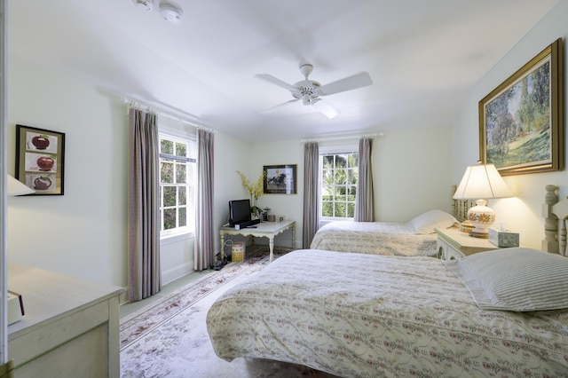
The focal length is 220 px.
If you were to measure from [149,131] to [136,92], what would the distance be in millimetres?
418

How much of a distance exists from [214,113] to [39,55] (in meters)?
1.81

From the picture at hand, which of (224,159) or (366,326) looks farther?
(224,159)

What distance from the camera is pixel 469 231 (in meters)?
2.13

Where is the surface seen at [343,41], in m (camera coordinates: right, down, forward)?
(0.50, -1.26, 1.91)

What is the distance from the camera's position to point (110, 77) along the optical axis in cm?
214

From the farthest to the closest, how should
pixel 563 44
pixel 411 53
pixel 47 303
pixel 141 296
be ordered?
pixel 141 296, pixel 411 53, pixel 563 44, pixel 47 303

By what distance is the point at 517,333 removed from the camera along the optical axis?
0.91 metres

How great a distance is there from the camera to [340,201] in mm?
4523

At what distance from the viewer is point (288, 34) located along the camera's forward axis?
5.98 feet

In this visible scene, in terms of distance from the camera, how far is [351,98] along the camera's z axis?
3070 mm

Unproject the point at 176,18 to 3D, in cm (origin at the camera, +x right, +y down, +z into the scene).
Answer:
(-74, -118, 155)

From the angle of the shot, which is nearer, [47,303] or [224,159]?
[47,303]

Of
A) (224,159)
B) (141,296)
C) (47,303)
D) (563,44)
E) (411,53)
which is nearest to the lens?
(47,303)

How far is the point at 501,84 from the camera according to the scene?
206cm

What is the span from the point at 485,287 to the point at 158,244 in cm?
296

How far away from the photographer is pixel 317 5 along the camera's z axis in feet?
5.08

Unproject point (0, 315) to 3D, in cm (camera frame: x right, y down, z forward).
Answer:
(-67, 30, 53)

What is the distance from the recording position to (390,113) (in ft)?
11.6

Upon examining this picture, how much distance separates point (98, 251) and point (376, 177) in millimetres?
4125

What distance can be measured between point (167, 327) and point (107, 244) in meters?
1.05

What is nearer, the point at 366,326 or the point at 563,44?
the point at 366,326

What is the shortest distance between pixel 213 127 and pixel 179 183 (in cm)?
112
